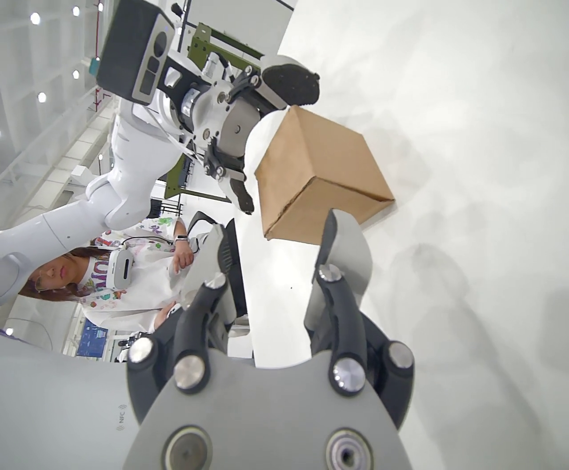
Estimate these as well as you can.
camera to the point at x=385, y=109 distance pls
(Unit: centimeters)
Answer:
The camera is 18.6cm from the point at x=385, y=109.
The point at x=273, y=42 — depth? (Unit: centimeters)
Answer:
Around 114.9cm.
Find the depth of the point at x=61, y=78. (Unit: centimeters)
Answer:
Its depth is about 436.7cm.
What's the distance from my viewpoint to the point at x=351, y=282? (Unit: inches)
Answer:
Roughly 3.5in from the viewpoint.
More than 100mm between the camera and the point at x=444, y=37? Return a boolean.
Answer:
true
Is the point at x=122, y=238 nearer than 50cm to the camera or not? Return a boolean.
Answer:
false
